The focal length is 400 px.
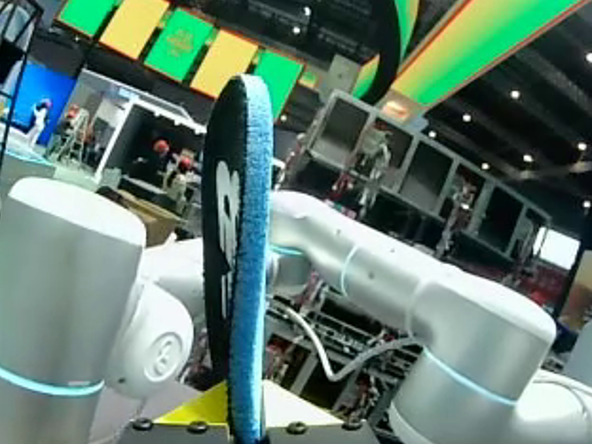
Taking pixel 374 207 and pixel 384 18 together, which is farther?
pixel 384 18

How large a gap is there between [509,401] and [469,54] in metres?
5.513

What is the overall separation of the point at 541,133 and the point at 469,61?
2261 mm

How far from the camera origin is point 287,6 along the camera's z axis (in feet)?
20.788

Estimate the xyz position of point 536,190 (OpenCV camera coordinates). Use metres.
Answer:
(4.584, -0.629, 6.666)

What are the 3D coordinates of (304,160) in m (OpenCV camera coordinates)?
(0.053, -0.375, 2.427)

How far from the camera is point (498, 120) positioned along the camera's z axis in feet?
20.813

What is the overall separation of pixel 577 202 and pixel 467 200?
5.700 metres

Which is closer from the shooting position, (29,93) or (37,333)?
(37,333)

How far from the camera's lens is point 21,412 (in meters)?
0.172

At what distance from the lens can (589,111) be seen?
4.756 metres

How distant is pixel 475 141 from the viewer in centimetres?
700.4

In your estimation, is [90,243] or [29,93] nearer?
[90,243]

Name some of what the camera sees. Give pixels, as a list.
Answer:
- insole (238, 219)

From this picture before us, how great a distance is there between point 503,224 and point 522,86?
162.38 inches

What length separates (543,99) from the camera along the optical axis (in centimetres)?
523.8

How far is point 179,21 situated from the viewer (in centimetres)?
645.1

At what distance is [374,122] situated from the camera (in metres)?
2.360
